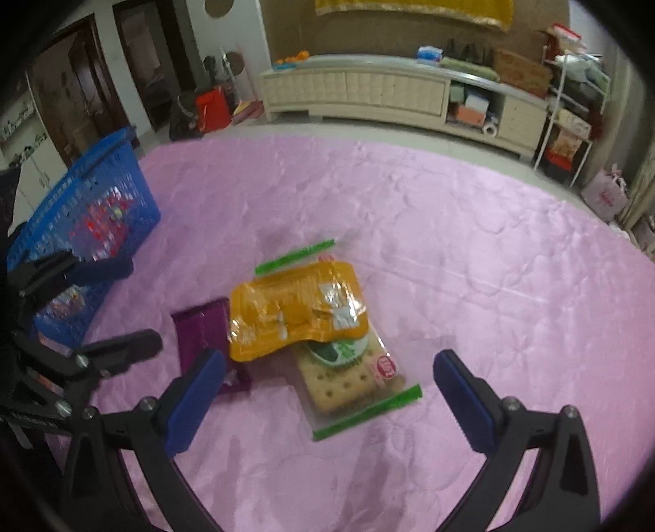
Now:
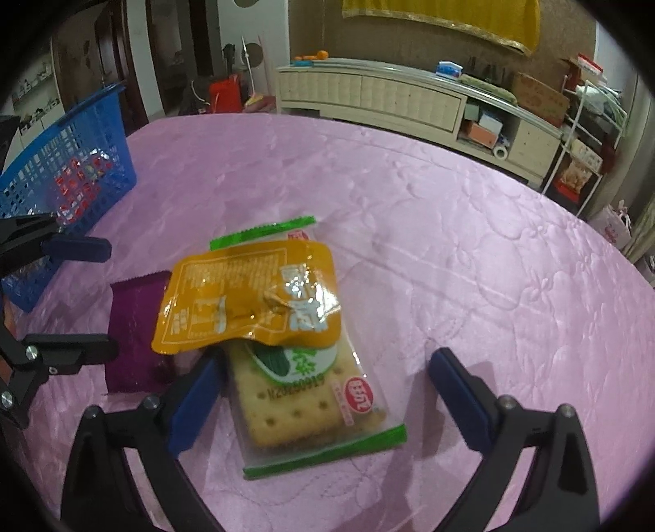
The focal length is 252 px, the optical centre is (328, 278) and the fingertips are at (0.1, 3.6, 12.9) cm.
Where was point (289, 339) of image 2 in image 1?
[334, 336]
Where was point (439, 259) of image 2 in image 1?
[434, 261]
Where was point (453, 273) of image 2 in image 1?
[446, 271]
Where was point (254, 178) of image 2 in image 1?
[275, 205]
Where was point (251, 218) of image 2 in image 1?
[282, 244]
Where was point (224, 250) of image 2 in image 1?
[269, 275]
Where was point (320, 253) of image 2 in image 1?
[345, 270]
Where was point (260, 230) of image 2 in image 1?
[294, 254]
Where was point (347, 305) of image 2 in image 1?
[369, 305]
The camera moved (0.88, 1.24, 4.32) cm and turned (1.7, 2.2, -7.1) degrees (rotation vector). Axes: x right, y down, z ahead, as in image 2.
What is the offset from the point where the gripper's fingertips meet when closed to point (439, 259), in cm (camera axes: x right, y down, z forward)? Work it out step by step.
Match in image 1: (434, 261)
Lens distortion: small
Without the rotation = (434, 261) rotated by (-1.7, -2.2, 7.1) degrees = (424, 281)
Disparity in y = 281 - 259 = 22 px
Pixels from centre = 281 - 278 = 3 px
Depth = (focal length * move down - pixels from centre * move ahead) / disparity = (252 * 1.24 - 3 * 4.32) / 22 = (312.48 - 12.96) / 22 = 299.52 / 22 = 13.6 cm
Right of the camera ~ 6.4 cm
Down from the camera ~ -1.1 cm
From the fingertips = (right, down, depth) - fingertips = (6.4, -1.1, 13.6) - (0.1, 3.6, 12.9) = (6.3, -4.7, 0.7) cm
Is that point where the fingertips would close? no
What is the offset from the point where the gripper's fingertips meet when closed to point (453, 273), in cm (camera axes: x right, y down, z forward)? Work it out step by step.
Match in image 1: (446, 271)
Lens distortion: small
Without the rotation = (446, 271) rotated by (-1.7, -2.2, 7.1) degrees = (434, 292)
Disparity in x = 434 - 453 = -19 px
Pixels from centre = 434 - 328 = 106 px
Depth = (focal length * move right - pixels from centre * move ahead) / disparity = (252 * 0.88 - 106 * 4.32) / (-19) = (221.76 - 457.92) / (-19) = -236.16 / (-19) = 12.4 cm
Right of the camera ~ 6.8 cm
Down from the camera ~ -0.3 cm
From the fingertips = (right, down, depth) - fingertips = (6.8, -0.3, 12.4) - (0.1, 3.6, 12.9) = (6.7, -3.9, -0.5) cm
Is that point where the fingertips would close? no
